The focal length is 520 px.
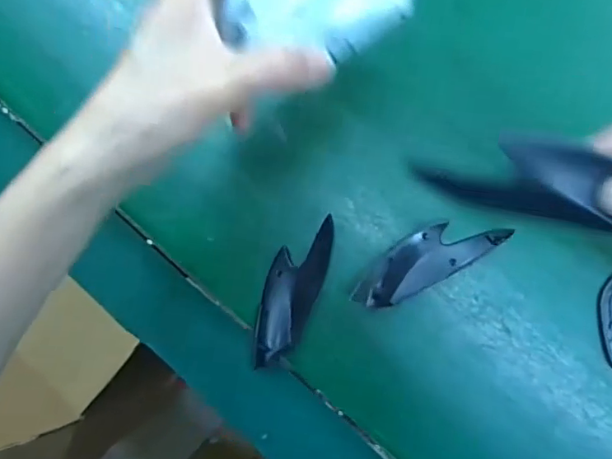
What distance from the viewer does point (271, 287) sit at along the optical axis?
33.0 cm

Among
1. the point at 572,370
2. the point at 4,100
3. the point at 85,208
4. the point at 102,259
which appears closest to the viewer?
the point at 85,208

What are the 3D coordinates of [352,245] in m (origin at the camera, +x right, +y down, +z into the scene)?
(0.030, 0.010, 0.331)

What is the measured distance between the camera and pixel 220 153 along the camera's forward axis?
35.4cm

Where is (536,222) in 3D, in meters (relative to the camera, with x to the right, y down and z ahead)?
(0.140, -0.004, 0.310)

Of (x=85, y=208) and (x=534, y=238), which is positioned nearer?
(x=85, y=208)

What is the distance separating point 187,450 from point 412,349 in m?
0.989

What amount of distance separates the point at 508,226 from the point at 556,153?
0.134 metres

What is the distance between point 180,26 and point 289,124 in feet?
0.459

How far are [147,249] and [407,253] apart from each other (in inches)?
6.66

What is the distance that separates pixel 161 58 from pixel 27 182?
78 millimetres

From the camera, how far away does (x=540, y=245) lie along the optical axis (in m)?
0.309

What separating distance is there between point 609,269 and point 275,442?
23.2cm

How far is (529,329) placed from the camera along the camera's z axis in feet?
1.017

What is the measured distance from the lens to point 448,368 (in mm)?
331

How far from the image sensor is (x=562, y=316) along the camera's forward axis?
30.9 cm

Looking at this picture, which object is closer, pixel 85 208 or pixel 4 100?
pixel 85 208

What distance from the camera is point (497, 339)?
1.034ft

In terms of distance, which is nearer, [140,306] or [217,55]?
[217,55]

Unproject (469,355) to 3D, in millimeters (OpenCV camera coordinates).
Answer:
(104, 80, 325)

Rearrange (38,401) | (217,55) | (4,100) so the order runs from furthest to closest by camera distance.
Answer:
(38,401)
(4,100)
(217,55)

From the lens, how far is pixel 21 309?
10.01 inches

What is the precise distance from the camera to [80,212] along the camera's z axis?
0.236 m
